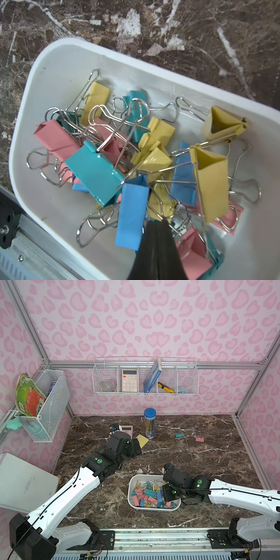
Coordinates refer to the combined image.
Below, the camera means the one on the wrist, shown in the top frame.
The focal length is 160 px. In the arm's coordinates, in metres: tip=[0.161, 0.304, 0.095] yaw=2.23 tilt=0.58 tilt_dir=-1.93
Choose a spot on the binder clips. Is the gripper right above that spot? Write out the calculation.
Binder clips: at (91, 172)
Spot straight below the gripper: (173, 202)
Gap right in the picture ≈ -0.062 m
Gap up in the picture ≈ 0.026 m
Picture right, in the arm's axes = (cos(yaw), sin(yaw)) = (cos(2.23), sin(2.23)) = (-0.612, 0.790)
Picture up, in the arm's axes = (-sin(yaw), cos(yaw)) = (-0.790, -0.612)
Move = gap right × picture right + gap up × picture up = -0.062 × (-0.612, 0.790) + 0.026 × (-0.790, -0.612) = (0.017, -0.065) m
New position = tip + move = (0.161, 0.304) + (0.017, -0.065) = (0.178, 0.239) m
Distance to move = √(0.017² + (-0.065)²) = 0.067 m
Lined up (within 0.02 m)? 0.067 ≥ 0.02, so no
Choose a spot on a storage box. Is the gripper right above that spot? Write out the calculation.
Storage box: at (58, 63)
Spot straight below the gripper: (173, 202)
Gap right in the picture ≈ -0.110 m
Gap up in the picture ≈ 0.122 m
Picture right, in the arm's axes = (cos(yaw), sin(yaw)) = (cos(2.23), sin(2.23)) = (-0.612, 0.790)
Picture up, in the arm's axes = (-sin(yaw), cos(yaw)) = (-0.790, -0.612)
Move = gap right × picture right + gap up × picture up = -0.110 × (-0.612, 0.790) + 0.122 × (-0.790, -0.612) = (-0.029, -0.162) m
New position = tip + move = (0.161, 0.304) + (-0.029, -0.162) = (0.132, 0.142) m
Distance to move = √((-0.029)² + (-0.162)²) = 0.165 m
Lined up (within 0.02 m)? 0.165 ≥ 0.02, so no
